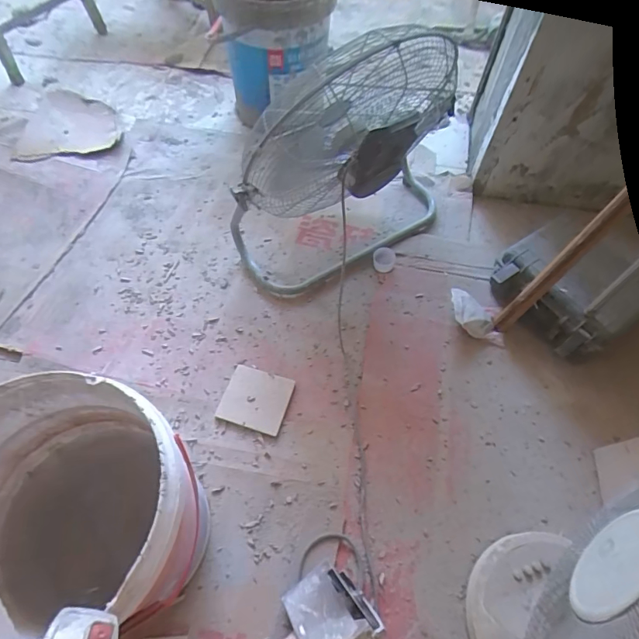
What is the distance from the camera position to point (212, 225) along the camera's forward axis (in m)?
1.163

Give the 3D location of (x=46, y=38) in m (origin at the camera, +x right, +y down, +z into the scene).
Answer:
(-0.791, -0.813, 1.296)

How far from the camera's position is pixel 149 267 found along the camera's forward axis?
3.487 feet

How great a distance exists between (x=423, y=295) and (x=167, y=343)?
0.587 meters

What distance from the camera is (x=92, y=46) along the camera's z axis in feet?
4.559

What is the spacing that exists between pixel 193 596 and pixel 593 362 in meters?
0.904

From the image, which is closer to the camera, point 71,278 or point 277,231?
point 71,278

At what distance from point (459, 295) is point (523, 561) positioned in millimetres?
527

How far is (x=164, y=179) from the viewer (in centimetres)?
119.6

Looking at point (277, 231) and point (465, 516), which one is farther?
point (277, 231)

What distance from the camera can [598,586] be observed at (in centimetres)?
44.7

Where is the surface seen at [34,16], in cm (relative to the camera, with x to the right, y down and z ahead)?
(-80.2, -85.2, 126.0)

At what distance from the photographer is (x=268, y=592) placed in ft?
2.453

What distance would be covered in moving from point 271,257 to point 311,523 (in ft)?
2.007

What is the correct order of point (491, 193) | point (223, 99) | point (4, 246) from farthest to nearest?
point (223, 99) → point (491, 193) → point (4, 246)

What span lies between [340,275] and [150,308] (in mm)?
445

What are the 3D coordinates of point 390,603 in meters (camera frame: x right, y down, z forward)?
(0.119, 0.475, 0.749)

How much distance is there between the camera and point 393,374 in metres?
0.945

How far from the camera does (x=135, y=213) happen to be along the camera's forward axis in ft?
3.736

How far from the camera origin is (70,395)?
60.4cm

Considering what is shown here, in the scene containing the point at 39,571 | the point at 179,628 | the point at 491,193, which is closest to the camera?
the point at 39,571

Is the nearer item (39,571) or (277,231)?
(39,571)

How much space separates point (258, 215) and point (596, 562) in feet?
3.167
